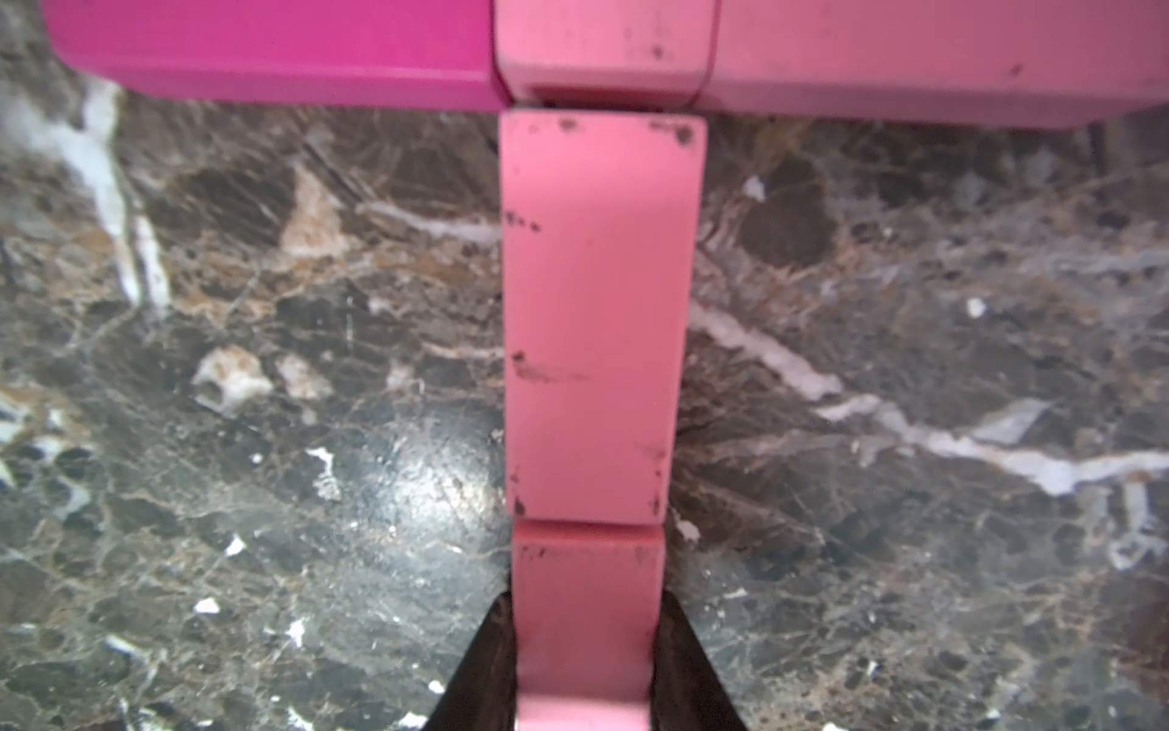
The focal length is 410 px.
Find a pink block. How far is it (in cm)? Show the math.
Pixel: (598, 176)
Endpoints: (504, 314), (685, 320)
Size in the image = √((685 - 504)² + (320 - 314)²) = 181 px
Real size ≈ 2.8 cm
Depth = focal length × real size / size in the image = 410 × 2.8 / 181 = 6.3 cm
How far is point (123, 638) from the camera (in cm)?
10.6
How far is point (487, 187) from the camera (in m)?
0.073
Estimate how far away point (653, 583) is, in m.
0.077
